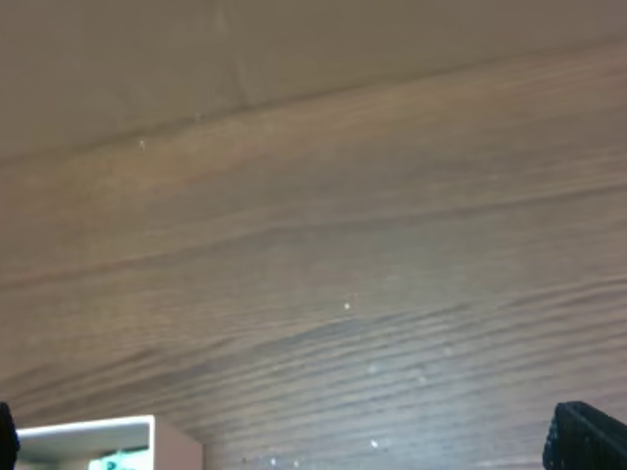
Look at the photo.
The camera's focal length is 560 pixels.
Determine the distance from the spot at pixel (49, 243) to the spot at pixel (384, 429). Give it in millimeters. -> ~373 millimeters.
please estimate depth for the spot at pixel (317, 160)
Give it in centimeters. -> ~55.0 centimeters.
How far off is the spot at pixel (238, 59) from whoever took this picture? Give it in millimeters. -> ~531 millimeters.
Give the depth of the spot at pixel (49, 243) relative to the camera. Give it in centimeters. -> ~55.1 centimeters.
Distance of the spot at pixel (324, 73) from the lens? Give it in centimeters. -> ~56.1 centimeters.
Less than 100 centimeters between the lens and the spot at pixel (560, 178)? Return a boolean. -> True
